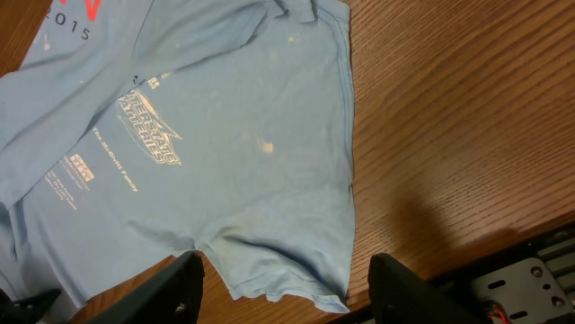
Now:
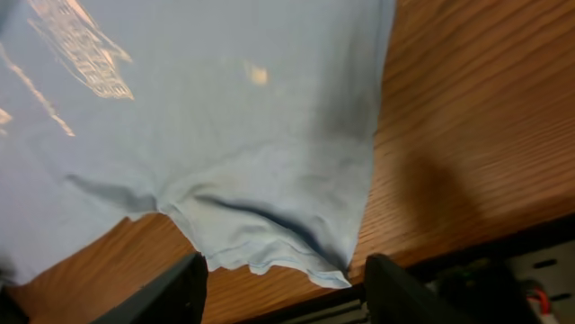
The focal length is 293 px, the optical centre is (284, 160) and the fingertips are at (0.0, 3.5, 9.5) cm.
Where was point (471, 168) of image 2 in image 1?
[433, 207]
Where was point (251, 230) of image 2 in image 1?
[266, 263]
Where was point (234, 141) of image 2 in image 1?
[252, 193]
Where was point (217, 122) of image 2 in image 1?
[239, 180]
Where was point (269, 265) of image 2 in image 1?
[281, 294]
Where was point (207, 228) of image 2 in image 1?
[233, 262]
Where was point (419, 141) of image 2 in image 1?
[387, 189]
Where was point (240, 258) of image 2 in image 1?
[258, 288]
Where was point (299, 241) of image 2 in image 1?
[303, 270]
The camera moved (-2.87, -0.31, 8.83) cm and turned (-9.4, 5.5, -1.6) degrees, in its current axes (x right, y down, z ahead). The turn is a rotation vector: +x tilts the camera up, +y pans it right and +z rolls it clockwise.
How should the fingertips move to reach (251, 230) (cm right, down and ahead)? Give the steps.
In image 1: (266, 263)
Lens distortion: small
Corrected for the turn = (266, 263) rotated by (9.4, -5.5, 1.6) degrees = (237, 211)
Parallax in y = 211 - 230 = -19 px
Pixels from centre = 211 - 160 = 51 px
Depth = (focal length * move down - pixels from centre * move ahead) / parallax = (293 * (-0.31) - 51 * 8.83) / (-19) = (-90.83 - 450.33) / (-19) = -541.16 / (-19) = 28.5 cm
Right of the camera = (x - centre x) * depth / focal length = (251 - 284) * 28.5 / 293 = -3.2 cm
Down from the camera = (y - centre y) * depth / focal length = (230 - 160) * 28.5 / 293 = 6.8 cm
From the fingertips = (right, down, depth) - fingertips = (-3.2, 6.8, 28.5) - (0.0, 3.5, 9.5) = (-3.2, 3.3, 19.0) cm
Is that point where the fingertips would close? no
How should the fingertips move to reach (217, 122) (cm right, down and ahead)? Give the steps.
In image 1: (239, 180)
Lens distortion: small
Corrected for the turn = (239, 180) rotated by (9.4, -5.5, 1.6) degrees = (210, 130)
Parallax in y = 130 - 122 = 8 px, too small to triangulate
Depth by eye ≈ 25.4 cm
Right of the camera = (x - centre x) * depth / focal length = (217 - 284) * 25.4 / 293 = -5.8 cm
Down from the camera = (y - centre y) * depth / focal length = (122 - 160) * 25.4 / 293 = -3.3 cm
From the fingertips = (right, down, depth) - fingertips = (-5.8, -3.3, 25.4) - (0.0, 3.5, 9.5) = (-5.8, -6.8, 15.9) cm
Is that point where the fingertips would close? no
